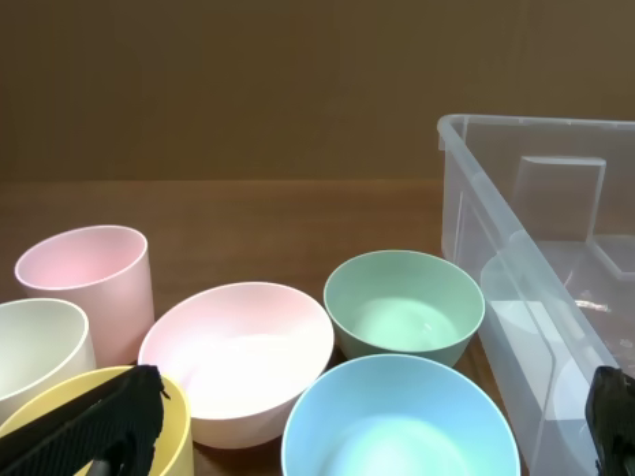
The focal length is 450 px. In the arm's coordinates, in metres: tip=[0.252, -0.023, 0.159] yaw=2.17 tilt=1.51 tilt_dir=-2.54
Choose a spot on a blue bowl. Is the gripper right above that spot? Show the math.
Blue bowl: pixel (393, 416)
Where the gripper would land: below the image
Error right in the image ~ 0.019 m
Error up in the image ~ 0.119 m
Image right, in the arm's axes = (cos(yaw), sin(yaw)) = (cos(2.17), sin(2.17)) = (-0.564, 0.826)
Image up, in the arm's axes = (-sin(yaw), cos(yaw)) = (-0.826, -0.564)
Move = error right * image right + error up * image up = 0.019 * (-0.564, 0.826) + 0.119 * (-0.826, -0.564) = (-0.109, -0.051) m
Target = tip + move = (0.252, -0.023) + (-0.109, -0.051) = (0.143, -0.074) m
Length of the move = sqrt((-0.109)**2 + (-0.051)**2) = 0.120 m
Lined up (within 0.02 m)? 0.120 >= 0.02, so no
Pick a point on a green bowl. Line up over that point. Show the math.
Green bowl: pixel (402, 298)
Where the gripper would land: below the image
Error right in the image ~ 0.029 m
Error up in the image ~ 0.242 m
Image right, in the arm's axes = (cos(yaw), sin(yaw)) = (cos(2.17), sin(2.17)) = (-0.564, 0.826)
Image up, in the arm's axes = (-sin(yaw), cos(yaw)) = (-0.826, -0.564)
Move = error right * image right + error up * image up = 0.029 * (-0.564, 0.826) + 0.242 * (-0.826, -0.564) = (-0.216, -0.113) m
Target = tip + move = (0.252, -0.023) + (-0.216, -0.113) = (0.036, -0.136) m
Length of the move = sqrt((-0.216)**2 + (-0.113)**2) = 0.244 m
Lined up before moving (within 0.02 m)? 0.244 >= 0.02, so no
